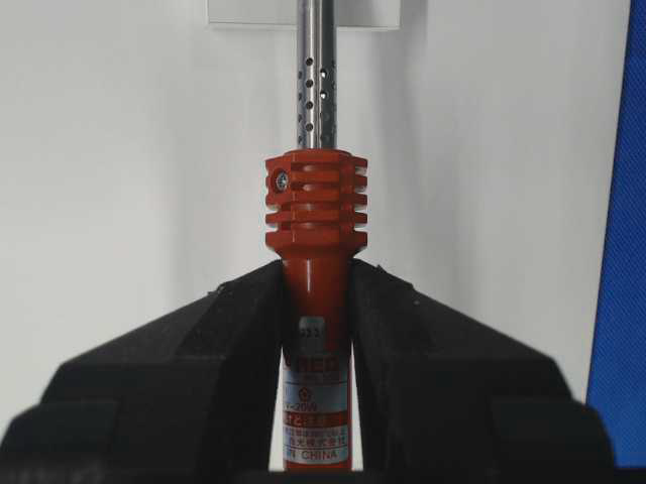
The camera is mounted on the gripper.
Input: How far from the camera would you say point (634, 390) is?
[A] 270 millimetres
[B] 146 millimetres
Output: A
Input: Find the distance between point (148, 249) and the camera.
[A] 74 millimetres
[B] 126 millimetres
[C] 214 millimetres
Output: C
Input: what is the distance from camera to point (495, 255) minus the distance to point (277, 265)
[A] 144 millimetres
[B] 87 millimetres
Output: B
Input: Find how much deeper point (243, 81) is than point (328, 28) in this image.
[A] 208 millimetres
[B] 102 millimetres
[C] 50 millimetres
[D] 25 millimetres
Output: C
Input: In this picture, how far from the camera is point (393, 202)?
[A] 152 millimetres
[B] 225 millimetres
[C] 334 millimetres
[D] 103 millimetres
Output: B
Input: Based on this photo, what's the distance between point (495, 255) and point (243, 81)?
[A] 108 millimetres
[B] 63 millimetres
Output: A
